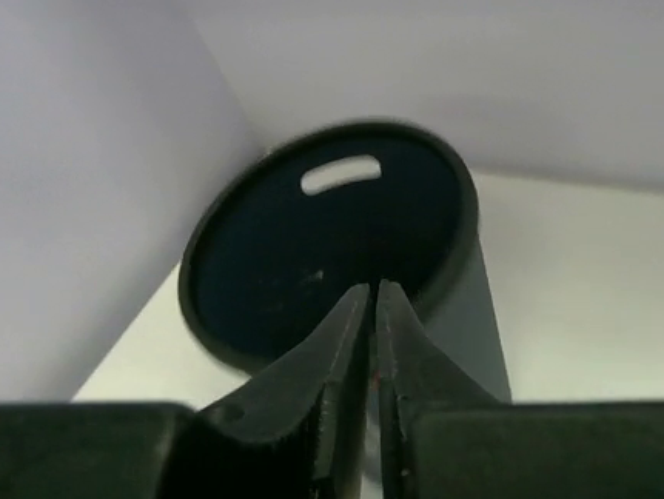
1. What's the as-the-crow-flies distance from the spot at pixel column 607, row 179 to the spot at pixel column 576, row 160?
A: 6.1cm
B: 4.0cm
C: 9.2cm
B
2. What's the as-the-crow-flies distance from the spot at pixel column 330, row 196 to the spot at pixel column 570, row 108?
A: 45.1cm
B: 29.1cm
B
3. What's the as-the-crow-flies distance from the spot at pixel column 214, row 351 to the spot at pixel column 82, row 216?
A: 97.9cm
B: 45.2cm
B
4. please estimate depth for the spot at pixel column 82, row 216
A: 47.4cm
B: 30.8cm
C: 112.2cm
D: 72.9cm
D
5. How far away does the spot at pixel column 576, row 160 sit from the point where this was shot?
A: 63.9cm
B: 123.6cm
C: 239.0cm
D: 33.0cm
A
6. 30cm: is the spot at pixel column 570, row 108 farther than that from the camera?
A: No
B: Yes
B
